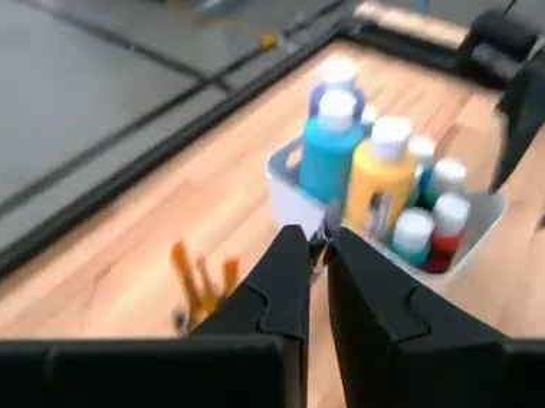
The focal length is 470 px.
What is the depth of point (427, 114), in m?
0.650
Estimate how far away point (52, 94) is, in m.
2.165
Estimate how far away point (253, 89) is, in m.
0.663
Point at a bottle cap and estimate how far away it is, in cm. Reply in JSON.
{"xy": [391, 131], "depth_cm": 34.1}
